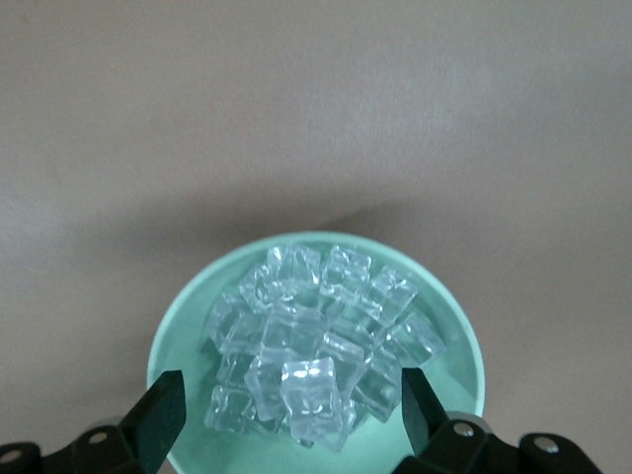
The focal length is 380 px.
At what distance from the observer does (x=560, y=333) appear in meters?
0.203

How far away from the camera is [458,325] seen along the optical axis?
0.150 m

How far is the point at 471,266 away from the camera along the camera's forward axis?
0.646 feet

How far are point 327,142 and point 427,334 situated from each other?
3.99 inches

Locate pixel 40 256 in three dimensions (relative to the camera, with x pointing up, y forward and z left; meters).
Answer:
(-0.009, 0.200, 0.146)

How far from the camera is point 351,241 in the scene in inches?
6.30

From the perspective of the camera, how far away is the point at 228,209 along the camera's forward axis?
19.4 cm

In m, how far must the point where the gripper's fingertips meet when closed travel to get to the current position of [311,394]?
0.025

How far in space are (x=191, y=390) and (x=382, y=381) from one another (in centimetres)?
8.9

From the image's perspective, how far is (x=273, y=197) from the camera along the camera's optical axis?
19.2 cm

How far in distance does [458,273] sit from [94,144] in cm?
19.6

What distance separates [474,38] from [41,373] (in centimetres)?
28.6

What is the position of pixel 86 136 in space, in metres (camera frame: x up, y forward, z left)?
(0.051, 0.188, 0.115)

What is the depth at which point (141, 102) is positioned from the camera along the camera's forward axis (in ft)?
0.607

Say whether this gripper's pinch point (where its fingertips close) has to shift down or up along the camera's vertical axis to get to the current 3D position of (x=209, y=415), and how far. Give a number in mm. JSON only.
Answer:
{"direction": "down", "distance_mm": 24}

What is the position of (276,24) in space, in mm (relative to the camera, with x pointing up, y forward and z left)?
(100, 178, 20)

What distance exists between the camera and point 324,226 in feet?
0.638

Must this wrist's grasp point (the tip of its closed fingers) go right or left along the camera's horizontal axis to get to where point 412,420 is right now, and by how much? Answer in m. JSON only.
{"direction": "right", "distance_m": 0.043}

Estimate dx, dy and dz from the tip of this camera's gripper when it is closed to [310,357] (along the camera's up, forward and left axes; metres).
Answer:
(0.003, 0.017, -0.007)

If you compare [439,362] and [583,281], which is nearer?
[439,362]

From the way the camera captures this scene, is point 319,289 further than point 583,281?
No

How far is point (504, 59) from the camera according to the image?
17.9 cm

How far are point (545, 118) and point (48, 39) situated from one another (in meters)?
0.241

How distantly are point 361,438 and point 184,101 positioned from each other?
18.6 cm
